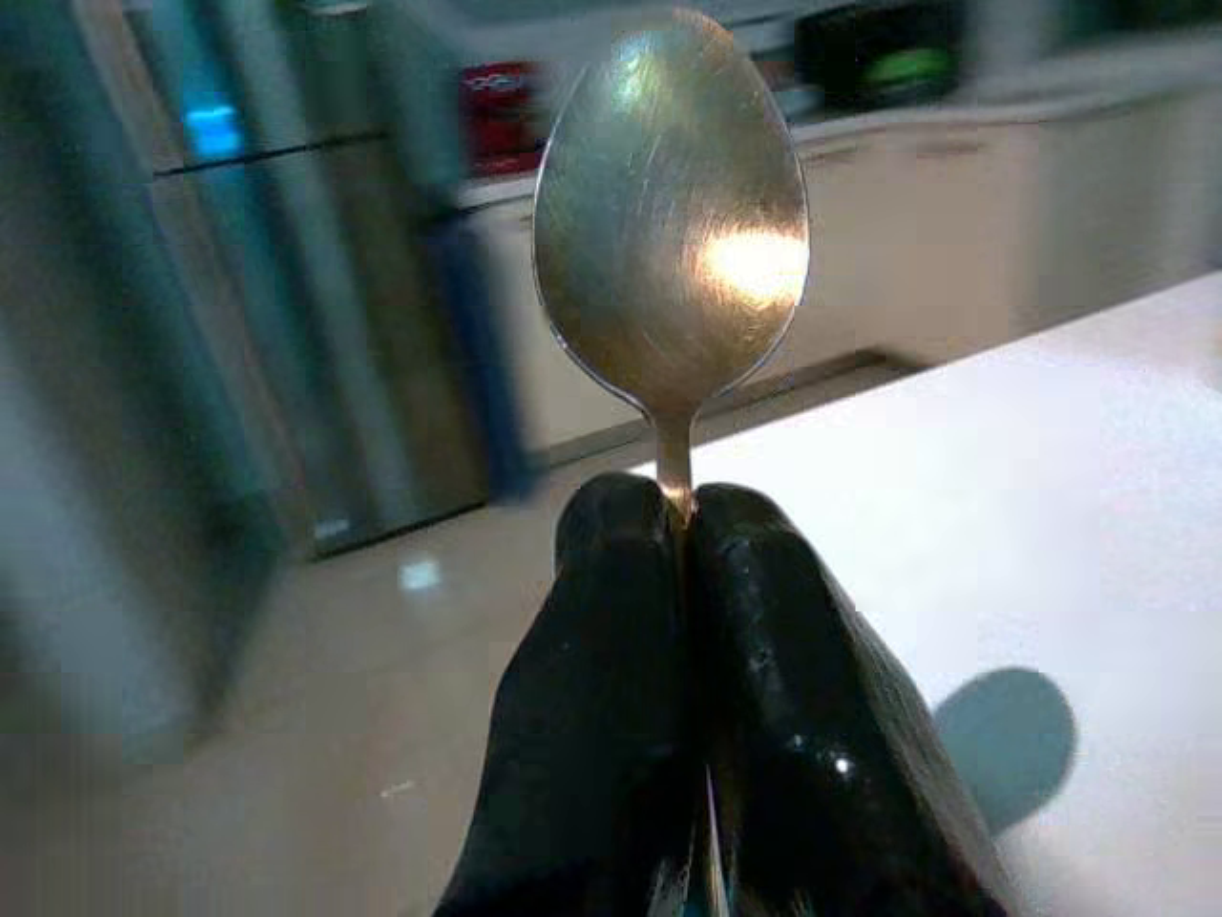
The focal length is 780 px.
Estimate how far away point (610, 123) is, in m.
0.112
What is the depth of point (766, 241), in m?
0.113
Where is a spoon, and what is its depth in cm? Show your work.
Location: (673, 237)
Opposite edges: (537, 195), (787, 323)
Size in pixels = √((787 - 537)² + (323 - 195)²) = 281 px
Real size ≈ 4.1 cm
Distance from the camera = focal length × real size / size in pixels = 780 × 4.1 / 281 = 11.4 cm
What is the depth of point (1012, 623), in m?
0.259
